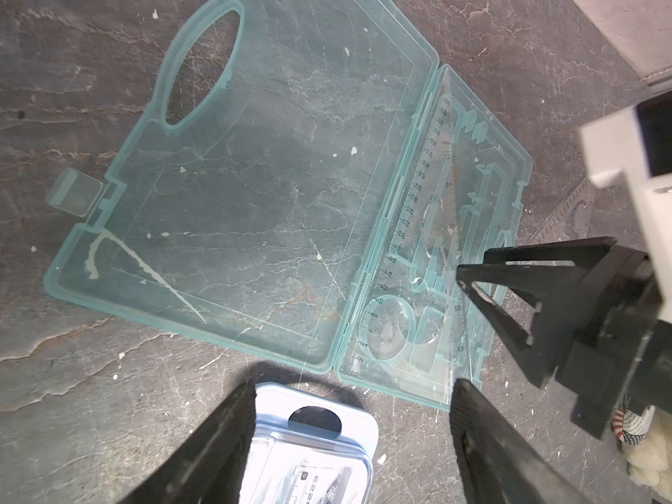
### What depth would a depth sensor at the camera report for the surface at (454, 52)? Answer in a sentence.
Seen from the camera, the surface at (454, 52) lies at a depth of 10.1 inches.

### What depth would a depth sensor at the camera report for the surface at (218, 145)? Answer in a sentence.
Seen from the camera, the surface at (218, 145) lies at a depth of 6.7 inches.

### What depth would a depth sensor at the camera report for the surface at (329, 156)? Answer in a sentence.
Seen from the camera, the surface at (329, 156) lies at a depth of 7.9 inches.

### What depth would a depth sensor at the camera report for the surface at (370, 94)? Answer in a sentence.
Seen from the camera, the surface at (370, 94) lies at a depth of 8.5 inches.

### What depth would a depth sensor at the camera report for the surface at (391, 229)? Answer in a sentence.
Seen from the camera, the surface at (391, 229) lies at a depth of 8.8 inches.

### What depth would a depth sensor at the camera report for the surface at (151, 130)? Answer in a sentence.
Seen from the camera, the surface at (151, 130) lies at a depth of 6.2 inches.

### How far back from the lens is the surface at (628, 301)? Answer in a sentence.
Measured from the camera, the surface at (628, 301) is 4.7 inches away.

### What is the direct line distance between the surface at (151, 130) and the surface at (454, 52)? Answer in a sentence.
Measured in 3D, the distance from the surface at (151, 130) to the surface at (454, 52) is 10.4 inches.

